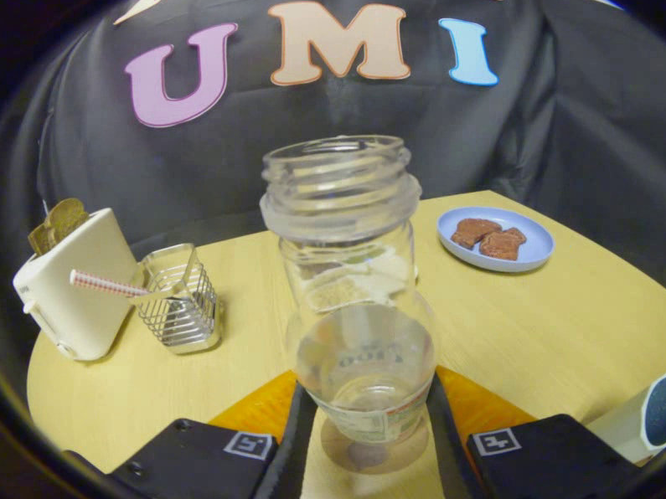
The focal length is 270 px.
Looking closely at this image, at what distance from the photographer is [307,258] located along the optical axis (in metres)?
0.076

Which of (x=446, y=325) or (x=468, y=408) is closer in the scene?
(x=468, y=408)

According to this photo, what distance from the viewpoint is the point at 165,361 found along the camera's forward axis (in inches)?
9.08

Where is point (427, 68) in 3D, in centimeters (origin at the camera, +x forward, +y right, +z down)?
(51.9, 21.1, -53.5)

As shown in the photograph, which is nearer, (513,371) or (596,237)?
(513,371)

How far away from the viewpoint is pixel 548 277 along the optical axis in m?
0.306

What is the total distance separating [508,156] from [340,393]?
0.949 meters

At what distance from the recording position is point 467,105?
59.6 centimetres

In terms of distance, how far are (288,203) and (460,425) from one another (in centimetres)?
10.5

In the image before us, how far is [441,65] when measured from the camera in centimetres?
52.0

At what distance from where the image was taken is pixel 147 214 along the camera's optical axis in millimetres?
524

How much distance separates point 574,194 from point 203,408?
1.145 m

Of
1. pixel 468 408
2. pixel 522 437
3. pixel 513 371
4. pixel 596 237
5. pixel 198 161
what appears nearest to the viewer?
pixel 522 437

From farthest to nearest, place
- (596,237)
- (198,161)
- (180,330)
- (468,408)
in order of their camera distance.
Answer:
(596,237) > (198,161) > (180,330) > (468,408)

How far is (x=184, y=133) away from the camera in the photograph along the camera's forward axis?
18.53 inches

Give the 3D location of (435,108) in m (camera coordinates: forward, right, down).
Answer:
(0.585, 0.244, -0.423)

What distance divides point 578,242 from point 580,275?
0.481 feet

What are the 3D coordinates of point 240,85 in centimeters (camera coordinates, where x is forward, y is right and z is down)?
(45.3, -20.9, -38.9)

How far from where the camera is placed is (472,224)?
0.435m

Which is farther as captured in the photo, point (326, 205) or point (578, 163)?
point (578, 163)

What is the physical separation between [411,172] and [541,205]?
608mm

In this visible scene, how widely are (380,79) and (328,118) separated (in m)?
0.170

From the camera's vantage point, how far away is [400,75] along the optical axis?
1.707 feet
